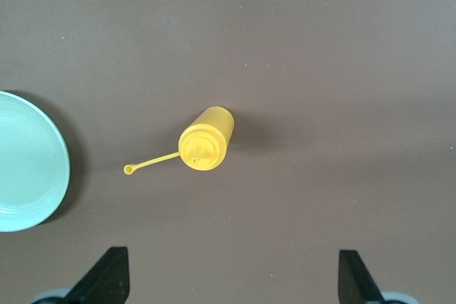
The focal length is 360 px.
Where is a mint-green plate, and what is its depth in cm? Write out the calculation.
Location: (14, 149)
Opposite edges: (15, 96), (15, 230)
Size in pixels = 230 - 96 = 134 px
True size ≈ 19.0 cm
Distance = focal length * true size / size in pixels = 360 * 19.0 / 134 = 51.0 cm
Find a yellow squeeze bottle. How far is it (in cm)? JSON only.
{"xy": [203, 143], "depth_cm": 34.1}
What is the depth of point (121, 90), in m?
0.481
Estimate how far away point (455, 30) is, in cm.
46.1
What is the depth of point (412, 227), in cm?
51.4
